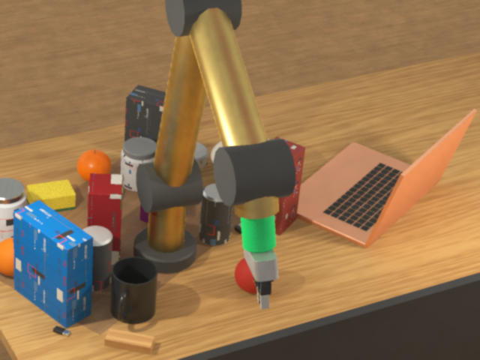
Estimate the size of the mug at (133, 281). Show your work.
Real size ≈ 13.2 cm
Endpoints: (131, 323), (135, 257)
Apparent size = √((135 - 131)² + (323 - 257)²) = 66 px
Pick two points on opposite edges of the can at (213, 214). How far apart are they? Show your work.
Real size ≈ 6.3 cm
Endpoints: (201, 213), (231, 216)
Apparent size = √((231 - 201)² + (216 - 213)²) = 30 px
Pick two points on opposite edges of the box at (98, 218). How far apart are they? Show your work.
Real size ≈ 6.6 cm
Endpoints: (87, 218), (120, 220)
Apparent size = √((120 - 87)² + (220 - 218)²) = 33 px
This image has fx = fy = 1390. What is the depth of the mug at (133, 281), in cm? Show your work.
Distance from the camera = focal length · real size / apparent size = 1390 · 13.2 / 66 = 278.0 cm
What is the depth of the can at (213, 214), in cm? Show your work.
Distance from the camera = focal length · real size / apparent size = 1390 · 6.3 / 30 = 291.9 cm
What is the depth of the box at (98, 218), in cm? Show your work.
Distance from the camera = focal length · real size / apparent size = 1390 · 6.6 / 33 = 278.0 cm
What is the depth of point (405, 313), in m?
2.62
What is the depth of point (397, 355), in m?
2.68
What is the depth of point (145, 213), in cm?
300.2
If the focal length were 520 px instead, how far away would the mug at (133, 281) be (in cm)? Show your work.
Distance from the camera = focal length · real size / apparent size = 520 · 13.2 / 66 = 104.0 cm
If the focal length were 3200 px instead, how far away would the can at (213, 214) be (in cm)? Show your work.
Distance from the camera = focal length · real size / apparent size = 3200 · 6.3 / 30 = 672.0 cm
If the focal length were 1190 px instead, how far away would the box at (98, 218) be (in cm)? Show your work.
Distance from the camera = focal length · real size / apparent size = 1190 · 6.6 / 33 = 238.0 cm
